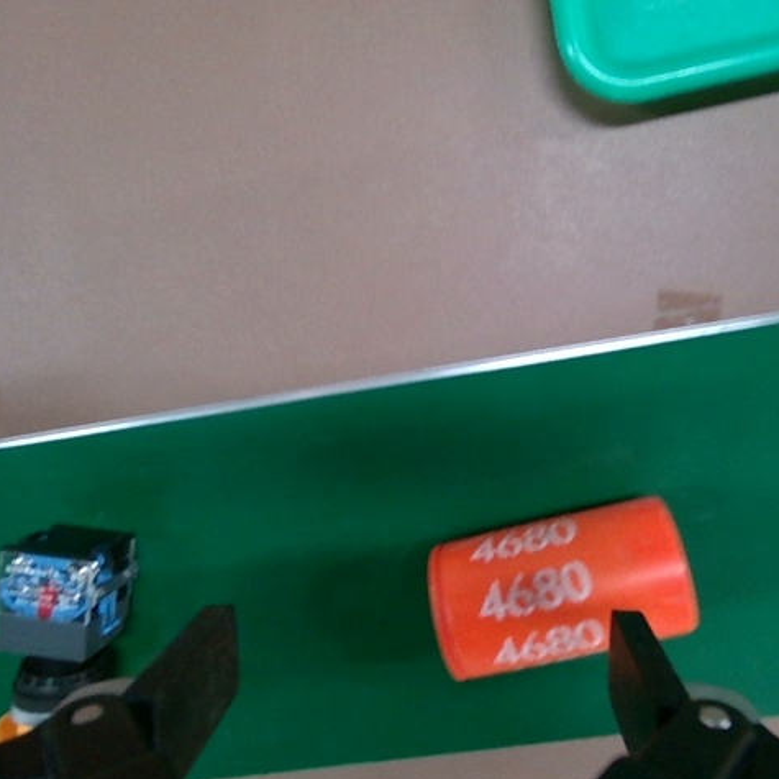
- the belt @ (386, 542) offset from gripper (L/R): Left: 21 mm
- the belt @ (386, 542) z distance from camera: 239 mm
